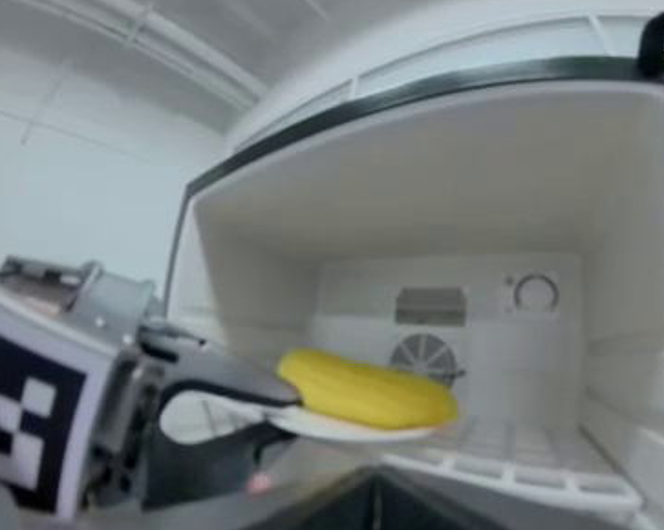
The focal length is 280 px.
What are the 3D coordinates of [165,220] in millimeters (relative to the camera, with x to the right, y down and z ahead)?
(-1117, -337, 1813)

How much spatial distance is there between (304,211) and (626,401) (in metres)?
0.287

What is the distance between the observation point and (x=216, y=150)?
215.9cm

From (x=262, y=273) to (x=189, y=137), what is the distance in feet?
7.132

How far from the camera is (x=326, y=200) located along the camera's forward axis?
243mm

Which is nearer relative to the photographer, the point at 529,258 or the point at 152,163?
the point at 529,258

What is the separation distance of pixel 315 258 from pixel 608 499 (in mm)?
376

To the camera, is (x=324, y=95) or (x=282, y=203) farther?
(x=324, y=95)

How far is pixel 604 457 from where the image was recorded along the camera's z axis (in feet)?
0.312

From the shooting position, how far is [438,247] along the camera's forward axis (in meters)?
0.297

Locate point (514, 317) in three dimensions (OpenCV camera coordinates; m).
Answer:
(0.190, 0.047, 0.246)

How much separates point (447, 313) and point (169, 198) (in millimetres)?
2070

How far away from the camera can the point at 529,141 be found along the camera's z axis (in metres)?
0.132

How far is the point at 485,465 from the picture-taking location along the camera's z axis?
108mm

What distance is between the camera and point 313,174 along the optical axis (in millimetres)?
211

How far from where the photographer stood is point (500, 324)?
253 millimetres

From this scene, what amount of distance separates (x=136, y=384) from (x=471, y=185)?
8.58 inches

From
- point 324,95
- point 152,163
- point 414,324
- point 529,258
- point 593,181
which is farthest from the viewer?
point 152,163

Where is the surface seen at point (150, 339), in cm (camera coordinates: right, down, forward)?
(-8.9, 3.1, 12.2)

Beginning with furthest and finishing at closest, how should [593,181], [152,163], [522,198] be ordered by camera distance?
[152,163], [522,198], [593,181]

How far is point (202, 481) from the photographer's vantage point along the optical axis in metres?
0.110

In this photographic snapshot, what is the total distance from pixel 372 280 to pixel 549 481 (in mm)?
296

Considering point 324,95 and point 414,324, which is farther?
point 324,95
